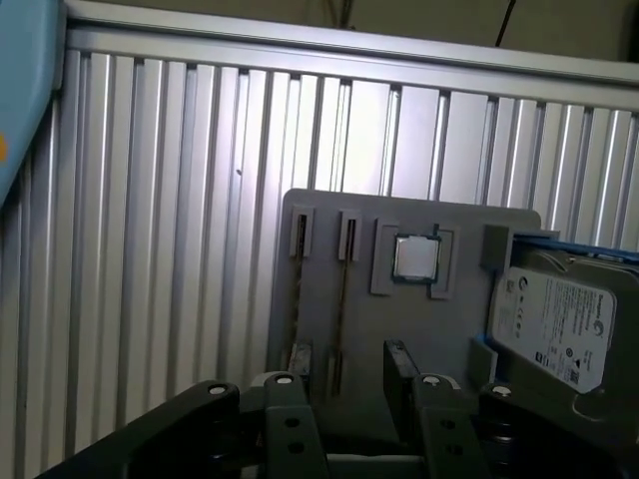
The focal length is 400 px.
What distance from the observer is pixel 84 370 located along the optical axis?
12.66 inches

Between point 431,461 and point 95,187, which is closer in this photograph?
point 431,461

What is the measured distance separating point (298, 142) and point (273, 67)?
0.198 ft

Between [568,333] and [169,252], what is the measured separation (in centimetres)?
28.3

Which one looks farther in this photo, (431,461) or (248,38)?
(248,38)

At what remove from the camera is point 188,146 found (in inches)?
12.16

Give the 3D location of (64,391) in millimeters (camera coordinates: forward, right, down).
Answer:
(322, -211, 122)

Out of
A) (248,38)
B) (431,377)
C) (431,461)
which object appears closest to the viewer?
(431,461)

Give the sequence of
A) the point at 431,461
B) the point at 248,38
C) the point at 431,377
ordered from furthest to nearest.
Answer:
the point at 248,38 → the point at 431,377 → the point at 431,461

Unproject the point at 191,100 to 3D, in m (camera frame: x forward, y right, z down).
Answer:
(0.307, -0.101, -0.113)

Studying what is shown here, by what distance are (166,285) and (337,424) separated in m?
0.179

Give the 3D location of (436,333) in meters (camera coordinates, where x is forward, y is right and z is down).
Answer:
(0.318, 0.094, 0.072)

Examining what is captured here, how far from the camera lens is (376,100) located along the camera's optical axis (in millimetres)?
309

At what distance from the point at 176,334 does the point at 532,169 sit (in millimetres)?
320

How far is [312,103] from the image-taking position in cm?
30.8

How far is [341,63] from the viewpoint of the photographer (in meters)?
0.306

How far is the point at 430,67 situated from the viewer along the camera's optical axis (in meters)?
0.310

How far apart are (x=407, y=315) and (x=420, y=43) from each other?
0.701 ft

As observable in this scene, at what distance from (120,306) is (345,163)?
0.216 m

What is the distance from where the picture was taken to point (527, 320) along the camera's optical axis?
26.3 cm

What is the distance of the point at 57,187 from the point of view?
0.308 metres

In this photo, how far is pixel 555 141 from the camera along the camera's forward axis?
316 mm

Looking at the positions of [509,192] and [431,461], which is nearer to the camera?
[431,461]
